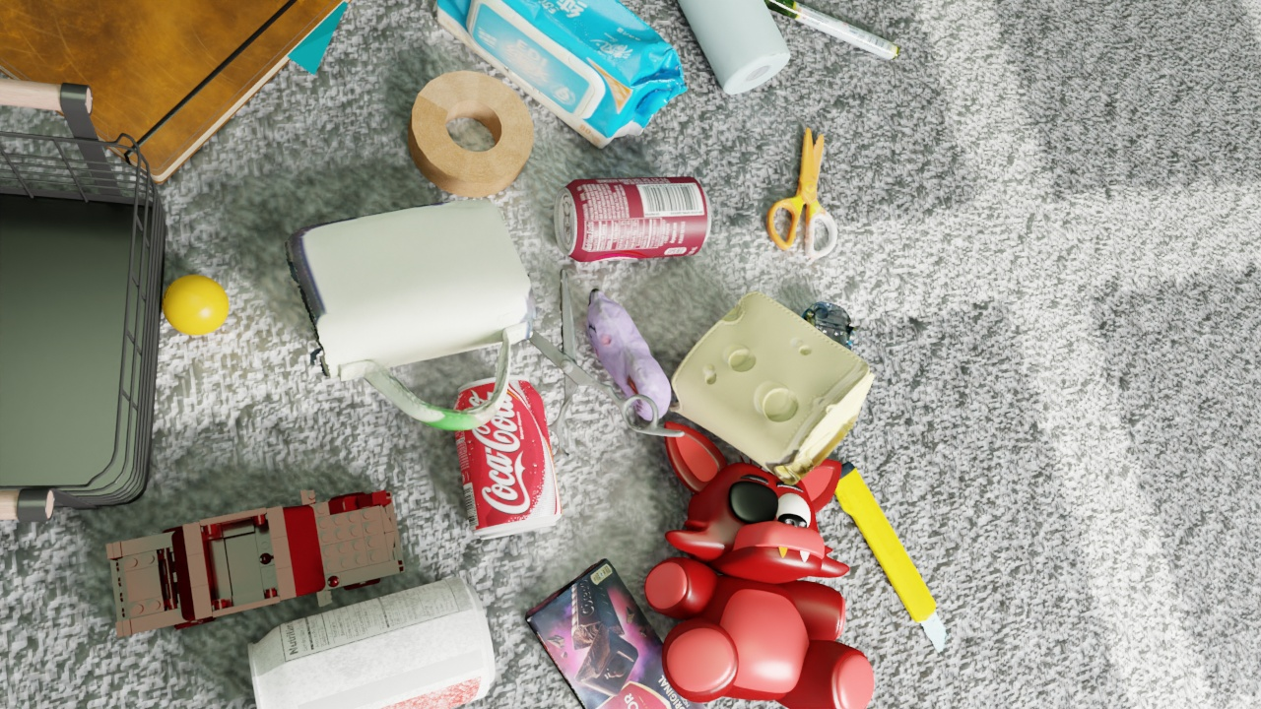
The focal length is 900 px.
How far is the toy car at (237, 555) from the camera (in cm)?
56.2
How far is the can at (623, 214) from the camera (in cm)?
70.9
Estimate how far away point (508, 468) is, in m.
0.60
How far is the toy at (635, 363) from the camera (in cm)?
67.6
